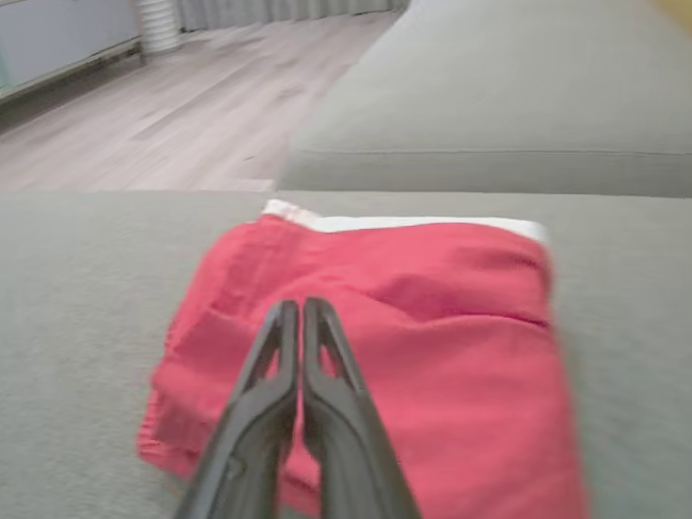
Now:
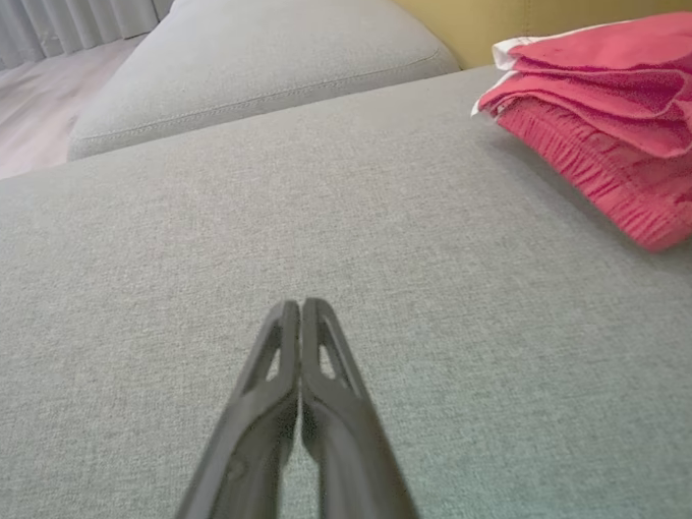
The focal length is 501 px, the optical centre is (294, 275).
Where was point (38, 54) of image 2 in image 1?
[267, 16]
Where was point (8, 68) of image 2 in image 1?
[238, 26]
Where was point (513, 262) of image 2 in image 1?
out of view
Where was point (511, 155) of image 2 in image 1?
out of view
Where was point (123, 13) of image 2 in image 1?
out of view
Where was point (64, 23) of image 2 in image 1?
out of view
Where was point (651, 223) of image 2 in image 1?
out of view
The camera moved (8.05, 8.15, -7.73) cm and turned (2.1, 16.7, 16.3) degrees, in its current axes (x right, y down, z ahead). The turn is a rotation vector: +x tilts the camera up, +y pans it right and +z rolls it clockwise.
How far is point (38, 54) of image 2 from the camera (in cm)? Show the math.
Match in image 1: (267, 16)
Lens distortion: small
Without the rotation = (267, 16) rotated by (-2.1, -16.7, -16.3) degrees = (41, 59)
Disparity in y = 59 - 54 = 5 px, too small to triangulate
Depth ≈ 366.1 cm
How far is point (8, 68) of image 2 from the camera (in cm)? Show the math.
Match in image 1: (238, 26)
Lens distortion: small
Without the rotation = (238, 26) rotated by (-2.1, -16.7, -16.3) degrees = (11, 74)
Disparity in y = 74 - 68 = 6 px, too small to triangulate
Depth ≈ 367.1 cm
